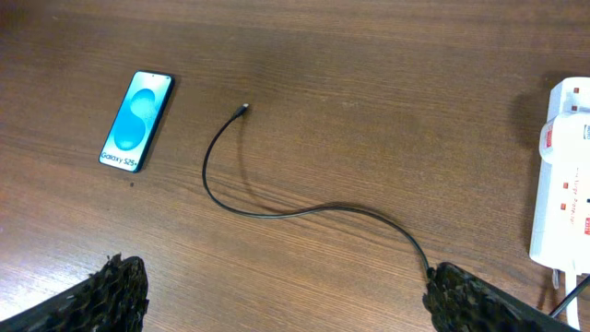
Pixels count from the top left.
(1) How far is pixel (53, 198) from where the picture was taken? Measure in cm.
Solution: About 45.9 cm from the camera.
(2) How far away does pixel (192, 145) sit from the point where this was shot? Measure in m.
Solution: Looks like 0.434 m.
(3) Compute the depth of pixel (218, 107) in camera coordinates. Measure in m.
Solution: Roughly 0.441 m.
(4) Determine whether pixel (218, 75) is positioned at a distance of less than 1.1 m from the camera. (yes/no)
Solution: yes
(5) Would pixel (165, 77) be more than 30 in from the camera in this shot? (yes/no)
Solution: no
